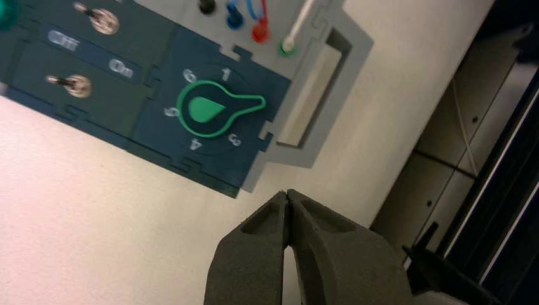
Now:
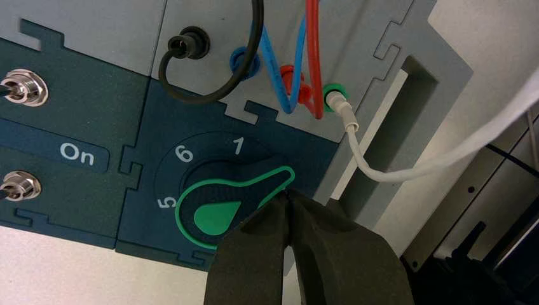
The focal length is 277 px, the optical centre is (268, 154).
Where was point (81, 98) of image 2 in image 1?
[134, 32]
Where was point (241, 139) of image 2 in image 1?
[227, 69]
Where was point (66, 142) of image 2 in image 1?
[117, 59]
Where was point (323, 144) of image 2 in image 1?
[281, 81]
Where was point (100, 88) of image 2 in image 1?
[147, 27]
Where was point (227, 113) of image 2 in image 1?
[220, 51]
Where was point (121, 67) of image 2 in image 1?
[162, 16]
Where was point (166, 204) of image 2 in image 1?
[170, 113]
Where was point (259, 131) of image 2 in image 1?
[239, 66]
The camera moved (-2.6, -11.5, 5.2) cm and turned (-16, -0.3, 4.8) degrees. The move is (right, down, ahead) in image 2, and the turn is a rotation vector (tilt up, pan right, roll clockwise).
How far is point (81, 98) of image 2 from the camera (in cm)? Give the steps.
Same point in image 1: (134, 32)
Lens distortion: small
With the camera's turn undone = (134, 32) rotated by (16, 0.3, -4.8) degrees = (96, -61)
Disparity in y = -61 - 98 = -159 px
Pixels from centre = -61 - 154 = -215 px
Depth = (focal length · move down - pixels from centre · move ahead) / disparity = (277 · (-11.5) - (-215) · 5.2) / (-159) = (-3185.5 - (-1118)) / (-159) = -2067.5 / (-159) = 13.0 cm
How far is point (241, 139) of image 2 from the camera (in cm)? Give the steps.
Same point in image 1: (227, 69)
Lens distortion: small
With the camera's turn undone = (227, 69) rotated by (16, 0.3, -4.8) degrees = (211, -22)
Disparity in y = -22 - 139 = -161 px
Pixels from centre = -22 - 154 = -176 px
Depth = (focal length · move down - pixels from centre · move ahead) / disparity = (277 · (-11.5) - (-176) · 5.2) / (-161) = (-3185.5 - (-915.2)) / (-161) = -2270.3 / (-161) = 14.1 cm
